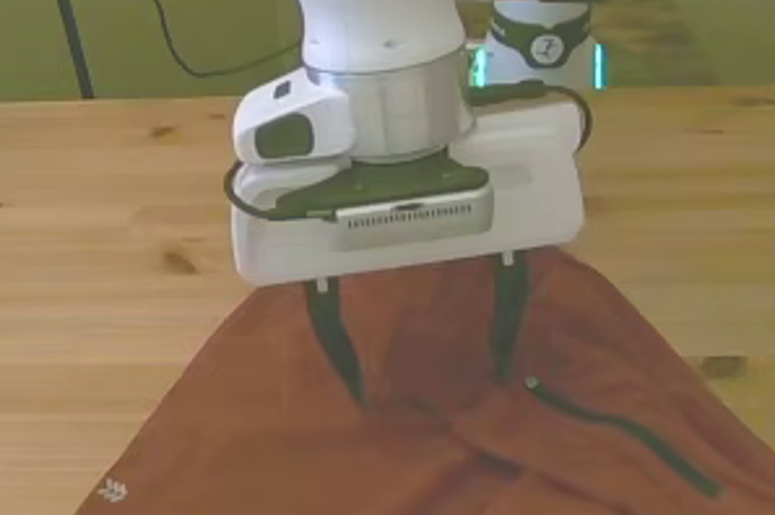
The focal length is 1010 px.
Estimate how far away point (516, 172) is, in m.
0.563
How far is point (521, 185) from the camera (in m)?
0.564
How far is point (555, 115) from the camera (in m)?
0.563
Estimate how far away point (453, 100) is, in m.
0.530
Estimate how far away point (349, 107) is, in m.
0.517
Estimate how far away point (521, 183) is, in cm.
56.5
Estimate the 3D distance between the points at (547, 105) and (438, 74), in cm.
7.8
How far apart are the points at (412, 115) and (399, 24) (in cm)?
4.8
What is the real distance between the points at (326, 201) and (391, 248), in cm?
4.6
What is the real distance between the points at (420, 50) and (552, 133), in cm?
9.5
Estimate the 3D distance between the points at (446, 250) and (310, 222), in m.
0.079
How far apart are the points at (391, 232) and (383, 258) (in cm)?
1.7
